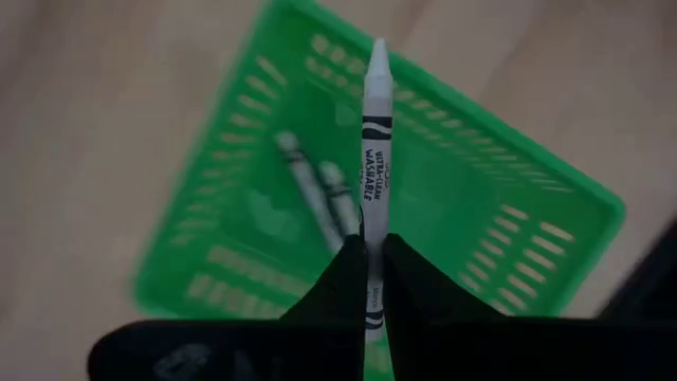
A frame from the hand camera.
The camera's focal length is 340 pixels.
is the spot at (572, 124) behind the silvery-white crayon @ (377, 138) depth-wise
Write 1 for yes and 0 for no.
Answer: 1
is the spot at (470, 220) behind the spot at (119, 36) depth-wise
Write 1 for yes and 0 for no.
Answer: 1
is the spot at (152, 44) behind the spot at (492, 199) depth-wise
Write 1 for yes and 0 for no.
Answer: 0
